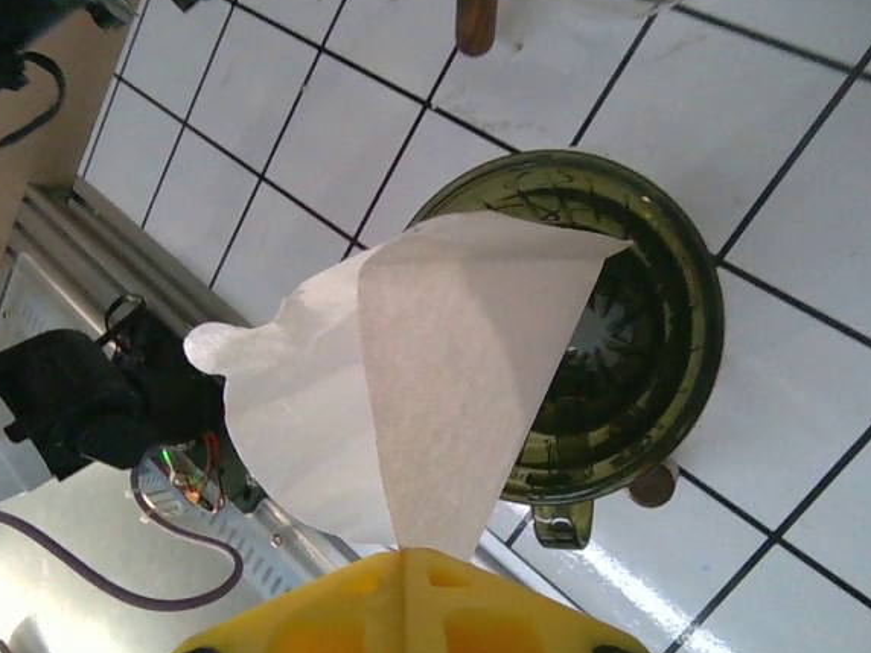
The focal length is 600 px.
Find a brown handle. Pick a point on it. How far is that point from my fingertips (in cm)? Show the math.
Where the fingertips would meet: pixel (402, 582), depth ≈ 9.3 cm
Brown handle: pixel (486, 19), depth ≈ 30.6 cm
Ahead = object depth - fingertip depth = 30.6 - 9.3 = 21.3 cm
Right of the fingertips ≈ 4.8 cm
Down from the fingertips ≈ -20.9 cm
Distance = √(ahead² + right² + down²) = √(21.3² + 4.8² + (-20.9)²) = 30.2 cm
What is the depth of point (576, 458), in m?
0.18
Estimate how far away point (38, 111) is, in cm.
56.6
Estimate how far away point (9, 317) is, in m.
0.62
